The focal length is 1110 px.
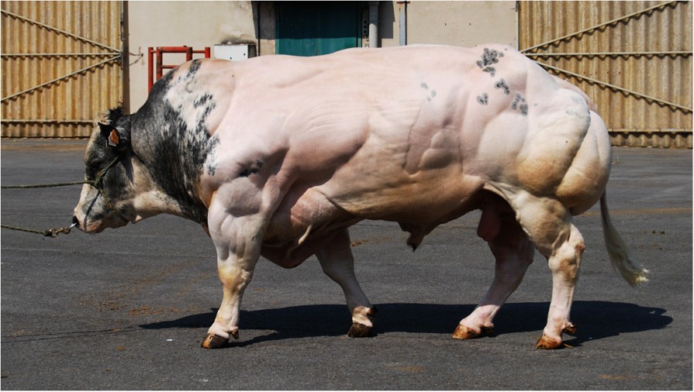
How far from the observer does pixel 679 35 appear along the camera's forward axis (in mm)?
23297

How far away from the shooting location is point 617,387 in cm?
573

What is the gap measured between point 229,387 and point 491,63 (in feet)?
8.10

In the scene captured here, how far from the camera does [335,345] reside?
6855 millimetres

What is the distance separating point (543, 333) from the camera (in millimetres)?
6711

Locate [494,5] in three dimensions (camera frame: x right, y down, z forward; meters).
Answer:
(3.19, -4.14, 24.12)

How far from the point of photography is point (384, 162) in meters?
6.53

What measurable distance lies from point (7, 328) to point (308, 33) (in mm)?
18377

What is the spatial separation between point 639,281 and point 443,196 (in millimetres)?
1639

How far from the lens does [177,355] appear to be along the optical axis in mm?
6625

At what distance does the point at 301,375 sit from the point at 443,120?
5.52ft

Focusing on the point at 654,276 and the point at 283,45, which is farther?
the point at 283,45

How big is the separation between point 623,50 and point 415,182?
1823 centimetres

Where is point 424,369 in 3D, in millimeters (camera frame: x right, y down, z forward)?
(432, 965, 6203)

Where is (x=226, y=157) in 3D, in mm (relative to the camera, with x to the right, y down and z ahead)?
(-714, -228, 6621)

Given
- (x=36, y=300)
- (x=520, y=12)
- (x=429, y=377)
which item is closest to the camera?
(x=429, y=377)

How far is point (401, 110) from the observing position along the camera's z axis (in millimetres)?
6500

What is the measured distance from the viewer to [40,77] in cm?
2733

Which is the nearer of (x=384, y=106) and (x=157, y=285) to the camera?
(x=384, y=106)

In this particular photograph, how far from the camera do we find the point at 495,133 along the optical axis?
6.46 metres

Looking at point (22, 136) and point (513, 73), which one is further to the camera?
point (22, 136)

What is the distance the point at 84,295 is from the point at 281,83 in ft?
9.21

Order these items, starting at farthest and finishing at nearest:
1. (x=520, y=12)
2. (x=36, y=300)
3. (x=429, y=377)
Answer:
(x=520, y=12) > (x=36, y=300) > (x=429, y=377)
